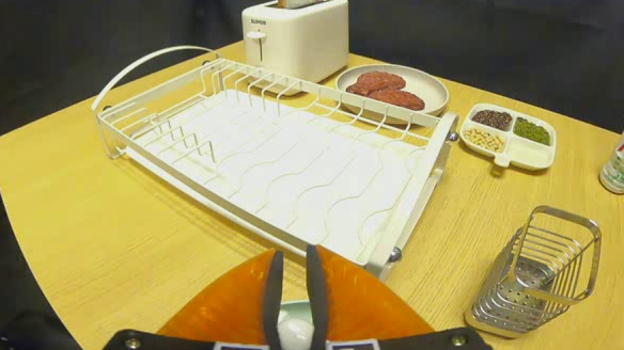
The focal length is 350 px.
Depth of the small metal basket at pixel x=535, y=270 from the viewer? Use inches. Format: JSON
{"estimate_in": 10.8}
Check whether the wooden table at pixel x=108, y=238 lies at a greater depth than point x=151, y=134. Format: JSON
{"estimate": false}
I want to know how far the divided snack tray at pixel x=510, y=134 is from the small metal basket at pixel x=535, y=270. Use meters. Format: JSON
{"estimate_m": 0.271}
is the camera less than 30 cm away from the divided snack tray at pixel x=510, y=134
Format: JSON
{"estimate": false}
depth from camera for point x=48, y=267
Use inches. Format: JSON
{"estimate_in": 11.4}
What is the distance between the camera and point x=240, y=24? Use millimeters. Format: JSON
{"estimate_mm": 966}
